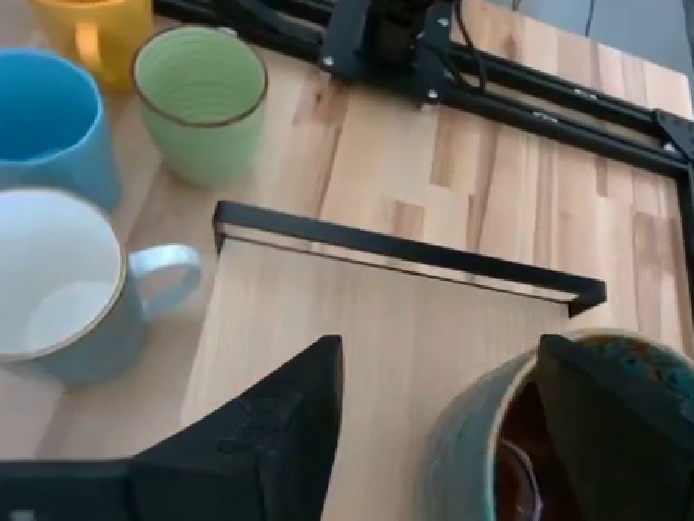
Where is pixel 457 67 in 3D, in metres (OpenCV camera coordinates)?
(0.116, -0.201, 0.524)

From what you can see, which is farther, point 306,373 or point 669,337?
point 669,337

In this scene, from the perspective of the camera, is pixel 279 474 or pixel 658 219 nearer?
pixel 279 474

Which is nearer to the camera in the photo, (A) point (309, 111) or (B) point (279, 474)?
(B) point (279, 474)

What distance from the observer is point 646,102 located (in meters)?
0.59

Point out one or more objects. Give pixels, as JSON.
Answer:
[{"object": "dark brown mug", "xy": [516, 454]}]

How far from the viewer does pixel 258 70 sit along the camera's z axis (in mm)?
367

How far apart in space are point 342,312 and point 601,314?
0.32m

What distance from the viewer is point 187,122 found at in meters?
0.34

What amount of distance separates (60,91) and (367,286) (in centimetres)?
25.4

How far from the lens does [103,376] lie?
0.35 meters

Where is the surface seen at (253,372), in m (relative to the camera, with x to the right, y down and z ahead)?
(-0.043, 0.052, 0.240)

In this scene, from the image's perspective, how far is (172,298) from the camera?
1.211 feet

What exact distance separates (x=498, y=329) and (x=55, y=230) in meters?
0.24

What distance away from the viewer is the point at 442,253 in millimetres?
246

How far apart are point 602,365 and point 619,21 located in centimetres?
252.0

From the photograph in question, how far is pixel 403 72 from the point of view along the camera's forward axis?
49.9cm

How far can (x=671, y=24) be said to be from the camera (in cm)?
215.1
